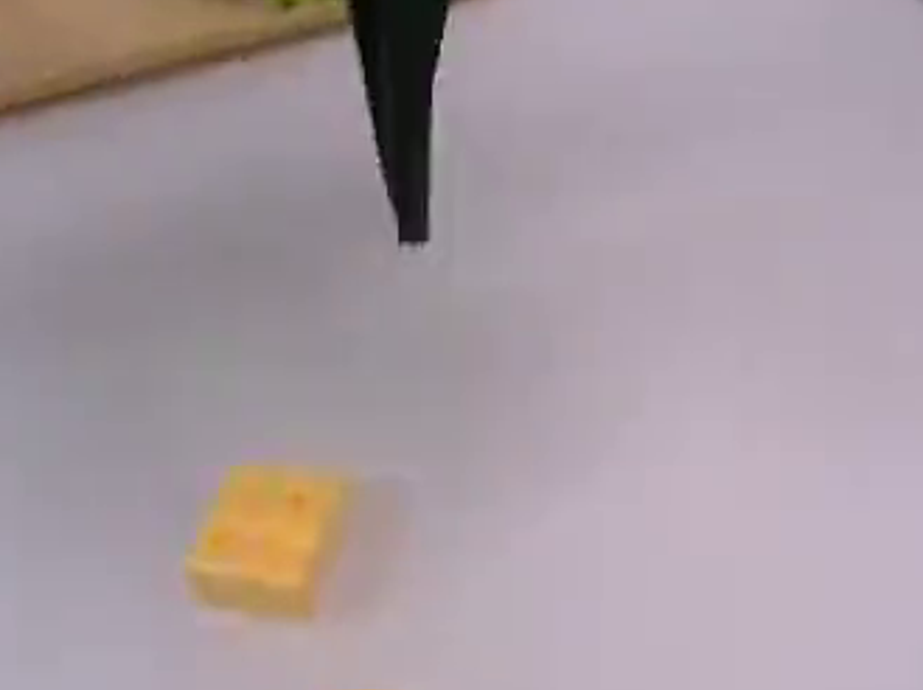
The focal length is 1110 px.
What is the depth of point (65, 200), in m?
0.41
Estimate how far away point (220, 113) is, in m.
0.45
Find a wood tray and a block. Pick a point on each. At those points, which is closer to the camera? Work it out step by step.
Wood tray: at (91, 23), depth ≈ 47.8 cm
Block: at (270, 528), depth ≈ 30.1 cm
Depths: 30.1 < 47.8
Closer to the camera: block
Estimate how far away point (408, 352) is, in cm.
37.1
